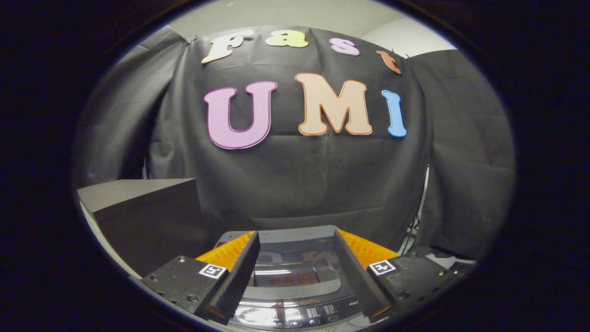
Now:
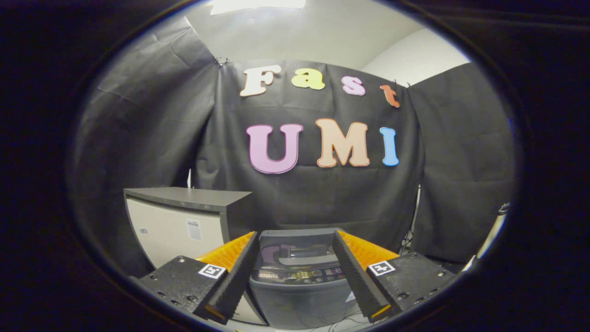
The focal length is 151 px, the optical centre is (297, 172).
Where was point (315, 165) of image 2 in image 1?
[297, 133]
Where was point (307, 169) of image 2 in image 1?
[286, 140]
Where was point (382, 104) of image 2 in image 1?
[381, 67]
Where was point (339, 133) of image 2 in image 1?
[328, 90]
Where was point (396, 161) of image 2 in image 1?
[404, 132]
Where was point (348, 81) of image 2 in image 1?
[337, 42]
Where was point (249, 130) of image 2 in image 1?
[207, 96]
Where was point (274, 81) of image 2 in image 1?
[244, 43]
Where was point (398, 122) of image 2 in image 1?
[401, 88]
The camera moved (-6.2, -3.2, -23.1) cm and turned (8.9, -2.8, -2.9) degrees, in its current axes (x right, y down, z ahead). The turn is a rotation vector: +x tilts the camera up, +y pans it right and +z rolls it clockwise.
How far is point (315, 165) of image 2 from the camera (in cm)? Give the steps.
In image 1: (297, 133)
Lens distortion: too large to triangulate
Estimated depth ≈ 78.5 cm
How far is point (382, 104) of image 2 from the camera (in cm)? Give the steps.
In image 1: (381, 67)
Lens distortion: too large to triangulate
Estimated depth ≈ 88.3 cm
